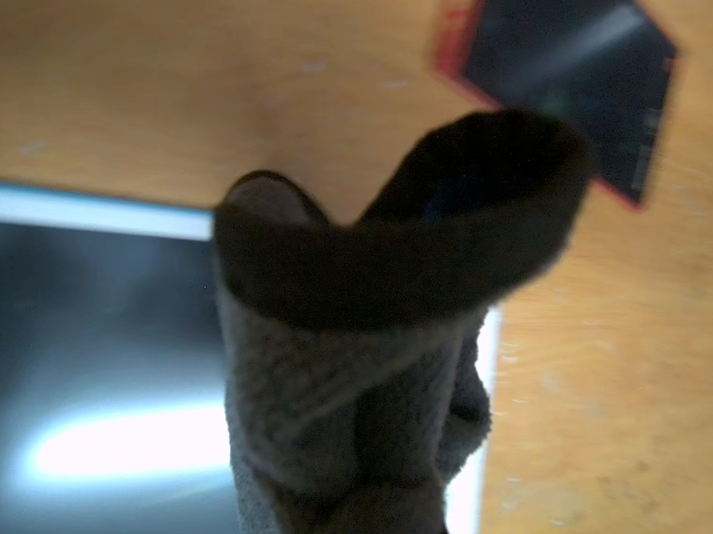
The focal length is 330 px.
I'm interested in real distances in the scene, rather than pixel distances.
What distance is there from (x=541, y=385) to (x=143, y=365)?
25.8cm

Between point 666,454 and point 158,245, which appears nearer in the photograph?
point 158,245

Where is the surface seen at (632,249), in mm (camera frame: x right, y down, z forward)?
(239, -14, 281)

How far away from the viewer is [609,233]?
26.7 centimetres

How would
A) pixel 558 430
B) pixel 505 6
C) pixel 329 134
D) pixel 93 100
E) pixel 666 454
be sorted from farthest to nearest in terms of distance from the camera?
pixel 666 454
pixel 558 430
pixel 505 6
pixel 329 134
pixel 93 100

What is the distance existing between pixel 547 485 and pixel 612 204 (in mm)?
217

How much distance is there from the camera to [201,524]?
158mm

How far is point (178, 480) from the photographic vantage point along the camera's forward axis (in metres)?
0.15

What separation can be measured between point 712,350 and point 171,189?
51.8cm

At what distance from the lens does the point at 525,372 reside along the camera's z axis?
9.39 inches

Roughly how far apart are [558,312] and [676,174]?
0.618 feet

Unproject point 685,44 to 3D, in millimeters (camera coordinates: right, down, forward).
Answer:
(301, -191, 296)

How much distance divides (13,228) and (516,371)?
0.28 meters

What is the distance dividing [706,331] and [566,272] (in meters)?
0.23

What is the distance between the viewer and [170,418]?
5.96 inches

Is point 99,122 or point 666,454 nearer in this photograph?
point 99,122

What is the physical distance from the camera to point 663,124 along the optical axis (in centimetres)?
28.8

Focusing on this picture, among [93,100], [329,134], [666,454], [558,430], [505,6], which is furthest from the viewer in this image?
[666,454]

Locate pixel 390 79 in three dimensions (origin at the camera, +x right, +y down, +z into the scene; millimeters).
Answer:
(19, -99, 185)

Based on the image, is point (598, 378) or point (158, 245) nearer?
point (158, 245)

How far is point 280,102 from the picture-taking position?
0.16 m

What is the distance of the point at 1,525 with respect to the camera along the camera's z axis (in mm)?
131

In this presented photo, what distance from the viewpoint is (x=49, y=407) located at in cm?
13.4
